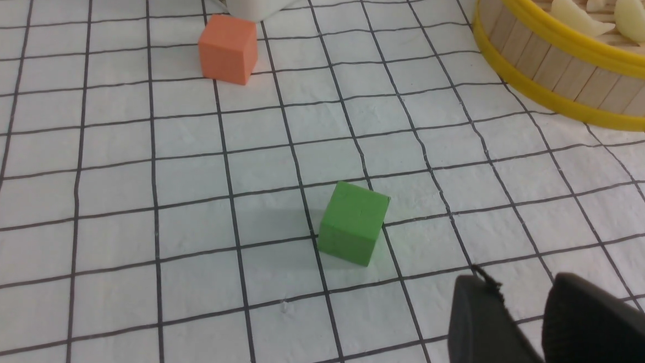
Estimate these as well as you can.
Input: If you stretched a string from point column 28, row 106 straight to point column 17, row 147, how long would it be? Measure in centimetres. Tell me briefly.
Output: Roughly 3.9cm.
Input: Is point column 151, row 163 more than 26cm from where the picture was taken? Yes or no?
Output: Yes.
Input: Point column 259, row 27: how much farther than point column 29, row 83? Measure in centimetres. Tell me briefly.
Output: It's 5.9cm deeper.
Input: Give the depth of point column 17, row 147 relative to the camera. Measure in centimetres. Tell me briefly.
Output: Roughly 34.2cm.
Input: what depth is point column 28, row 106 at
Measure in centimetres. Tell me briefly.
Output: It's about 36.5cm away.
